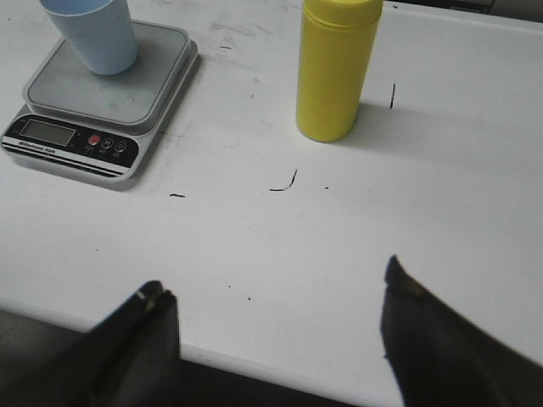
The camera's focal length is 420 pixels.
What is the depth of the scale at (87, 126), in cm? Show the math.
Actual size ≈ 15.3 cm
Edge pixels: (41, 64), (161, 129)
Apparent size = √((161 − 41)² + (129 − 64)²) = 136 px
Depth = focal length × actual size ÷ apparent size = 420 × 15.3 ÷ 136 = 47.2 cm
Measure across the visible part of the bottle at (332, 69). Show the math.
Actual size ≈ 5.9 cm
Edge pixels: (299, 66), (366, 72)
Apparent size = √((366 − 299)² + (72 − 66)²) = 67 px
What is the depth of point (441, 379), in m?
0.079
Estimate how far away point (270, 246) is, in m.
0.383
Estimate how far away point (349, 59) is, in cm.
34.4
